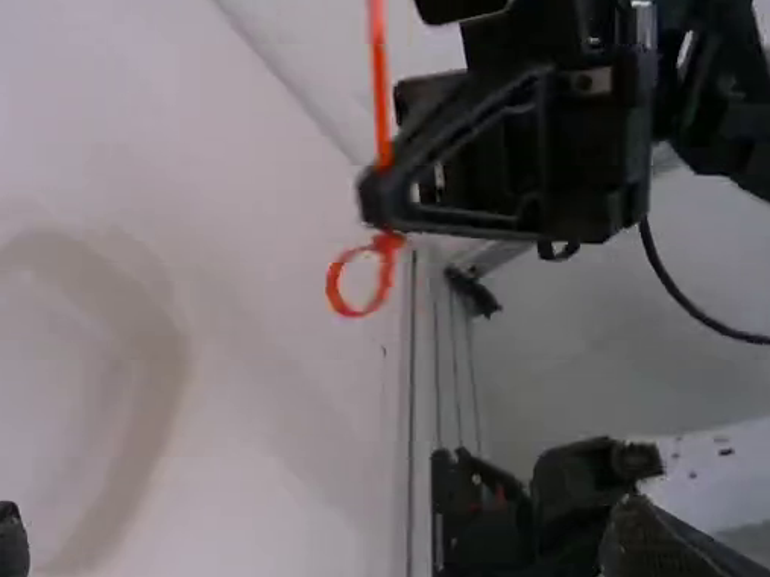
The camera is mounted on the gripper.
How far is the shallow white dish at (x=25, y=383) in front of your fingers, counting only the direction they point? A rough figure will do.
20 cm.
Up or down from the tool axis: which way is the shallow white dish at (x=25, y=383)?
Down.
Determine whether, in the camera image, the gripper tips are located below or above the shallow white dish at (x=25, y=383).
Below.
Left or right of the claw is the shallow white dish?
Left.
